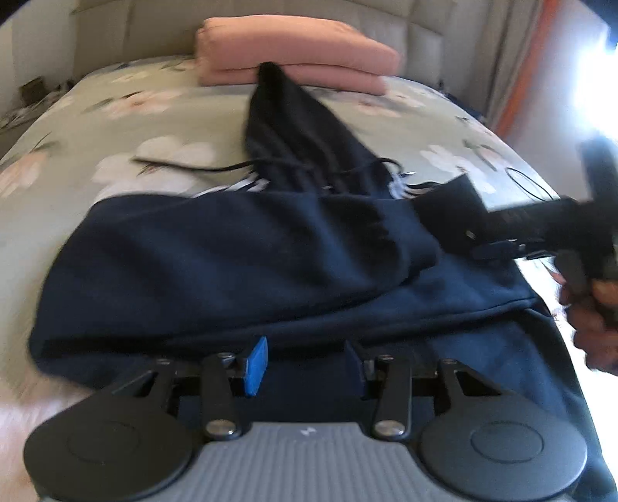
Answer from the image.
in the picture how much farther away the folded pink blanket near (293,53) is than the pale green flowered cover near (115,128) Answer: 209 mm
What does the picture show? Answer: A dark navy garment is spread over a bed with a gripper in front of it, while a hand holds a black device on the right.
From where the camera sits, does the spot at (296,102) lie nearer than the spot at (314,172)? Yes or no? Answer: no
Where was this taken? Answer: It looks like a bedroom, with a bed under a floral cover.
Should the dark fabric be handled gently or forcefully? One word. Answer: Gently
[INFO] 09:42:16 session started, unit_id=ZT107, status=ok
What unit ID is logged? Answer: The logged unit ID is ZT107.
